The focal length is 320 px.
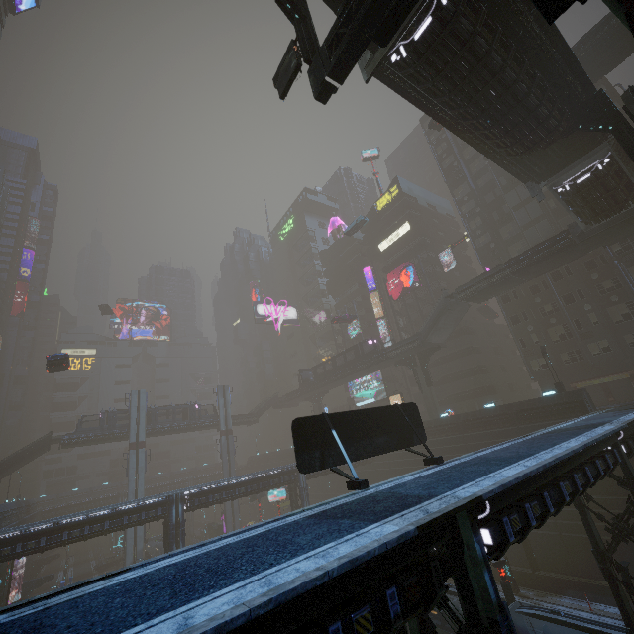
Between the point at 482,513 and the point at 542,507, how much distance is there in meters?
3.14

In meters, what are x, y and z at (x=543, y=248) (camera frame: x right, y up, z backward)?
(21.47, 6.53, -30.06)

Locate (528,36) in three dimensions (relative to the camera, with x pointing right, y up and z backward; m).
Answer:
(9.68, 12.85, -14.51)

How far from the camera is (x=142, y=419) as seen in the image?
166 feet

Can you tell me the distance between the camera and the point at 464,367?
152 feet

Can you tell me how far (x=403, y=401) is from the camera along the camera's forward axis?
43688mm

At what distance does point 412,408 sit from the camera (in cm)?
1655

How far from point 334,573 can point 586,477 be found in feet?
41.7

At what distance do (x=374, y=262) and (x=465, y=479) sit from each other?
62.6 meters

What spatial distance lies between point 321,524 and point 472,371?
1785 inches

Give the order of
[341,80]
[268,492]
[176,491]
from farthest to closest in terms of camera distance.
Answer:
[268,492]
[176,491]
[341,80]

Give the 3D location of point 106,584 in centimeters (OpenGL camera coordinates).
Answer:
(-411, -523, -618)

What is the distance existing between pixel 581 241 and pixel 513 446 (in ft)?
73.7

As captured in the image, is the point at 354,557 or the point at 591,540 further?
the point at 591,540

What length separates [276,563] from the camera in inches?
217

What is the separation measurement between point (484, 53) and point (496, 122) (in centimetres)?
510

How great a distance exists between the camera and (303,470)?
11.9m

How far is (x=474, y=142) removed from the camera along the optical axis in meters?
20.6

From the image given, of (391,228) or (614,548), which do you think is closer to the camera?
(614,548)

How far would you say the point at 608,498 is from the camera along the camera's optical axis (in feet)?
81.6

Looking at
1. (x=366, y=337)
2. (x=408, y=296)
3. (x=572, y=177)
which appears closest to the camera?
(x=572, y=177)

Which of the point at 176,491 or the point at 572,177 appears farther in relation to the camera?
the point at 176,491

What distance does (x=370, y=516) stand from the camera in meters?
7.38
